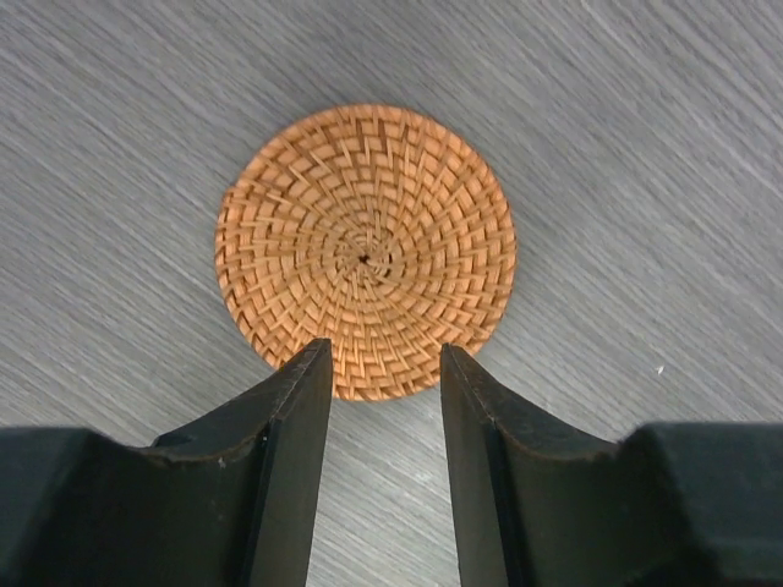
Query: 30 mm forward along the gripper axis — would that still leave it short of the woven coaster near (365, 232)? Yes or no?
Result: yes
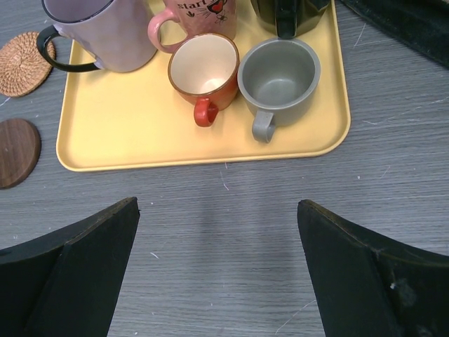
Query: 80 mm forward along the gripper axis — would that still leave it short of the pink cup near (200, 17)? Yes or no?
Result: yes
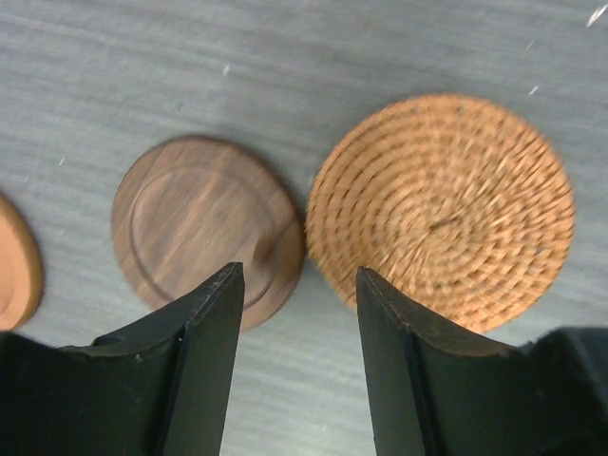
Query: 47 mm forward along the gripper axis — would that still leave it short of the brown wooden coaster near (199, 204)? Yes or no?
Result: no
